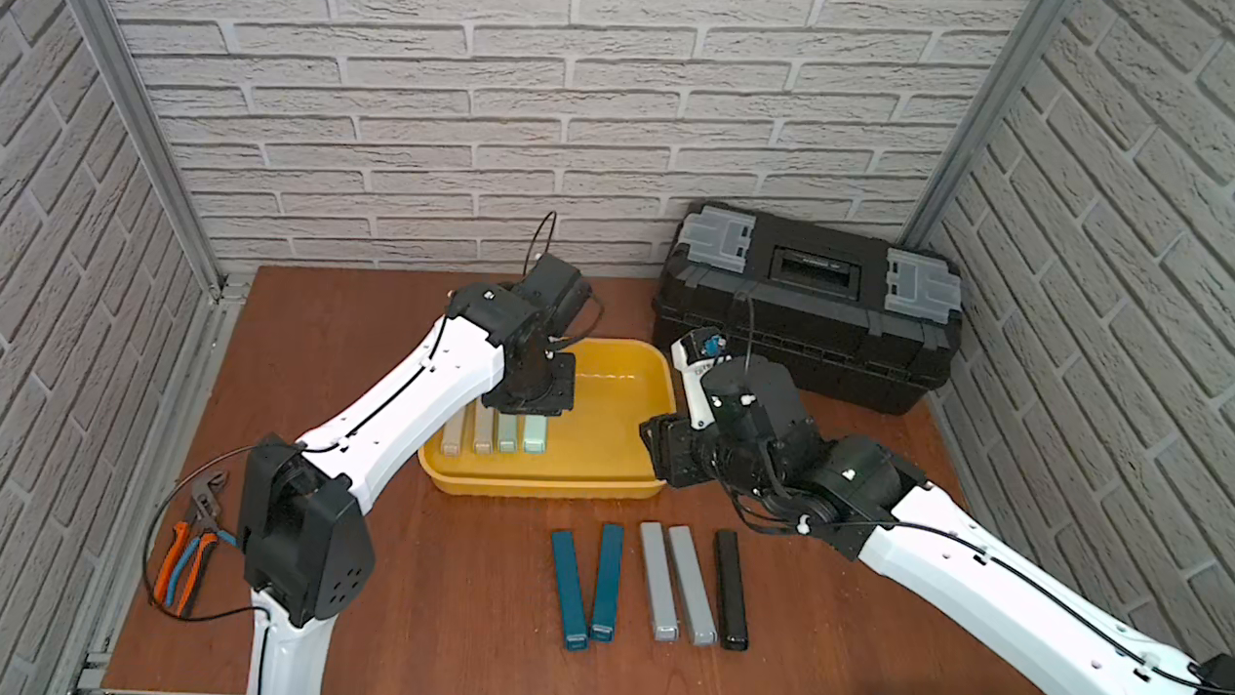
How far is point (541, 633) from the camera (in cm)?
86.1
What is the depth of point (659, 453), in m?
0.689
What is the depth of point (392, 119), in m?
1.038
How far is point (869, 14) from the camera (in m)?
0.914
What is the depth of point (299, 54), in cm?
95.9
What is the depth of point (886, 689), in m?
0.832
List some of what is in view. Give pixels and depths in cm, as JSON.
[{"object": "black folding pruner", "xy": [728, 544], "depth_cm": 90.1}, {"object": "black plastic toolbox", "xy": [868, 322], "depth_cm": 95.7}]
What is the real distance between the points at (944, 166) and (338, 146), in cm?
91.9
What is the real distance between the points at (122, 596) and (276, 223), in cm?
60.7
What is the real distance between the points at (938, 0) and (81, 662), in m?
1.356
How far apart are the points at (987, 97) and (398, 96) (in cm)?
81.7
